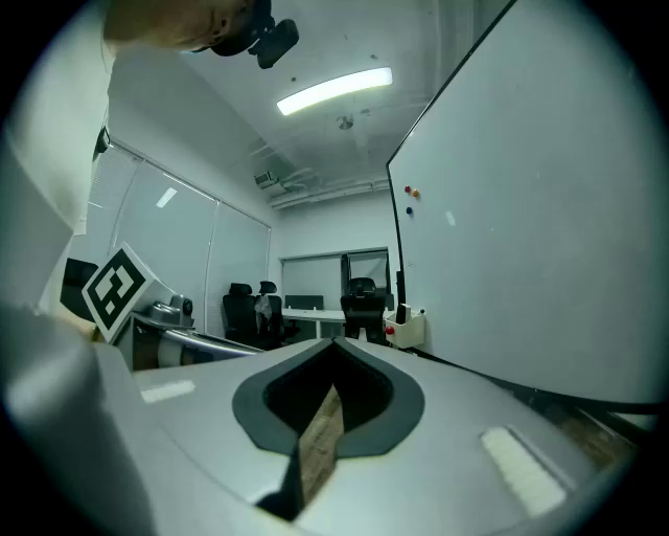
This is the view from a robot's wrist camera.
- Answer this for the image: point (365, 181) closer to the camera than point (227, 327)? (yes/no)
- no
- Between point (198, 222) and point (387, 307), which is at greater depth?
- point (387, 307)
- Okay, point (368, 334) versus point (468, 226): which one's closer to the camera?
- point (468, 226)
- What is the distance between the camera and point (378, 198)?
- 2.62 metres
